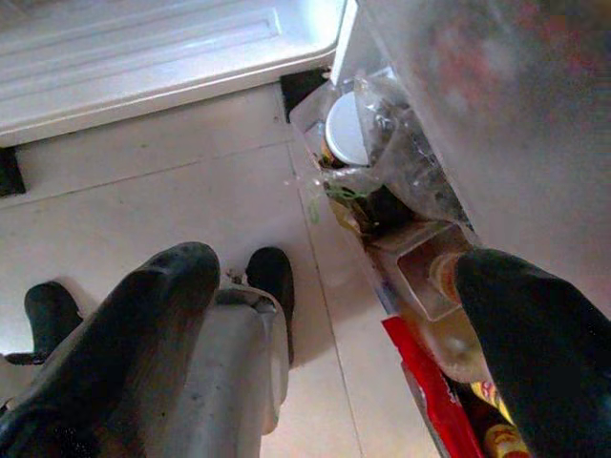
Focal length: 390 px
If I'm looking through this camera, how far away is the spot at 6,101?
52.2cm
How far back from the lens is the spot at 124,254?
61.0cm
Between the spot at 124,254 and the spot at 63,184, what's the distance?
14.3cm
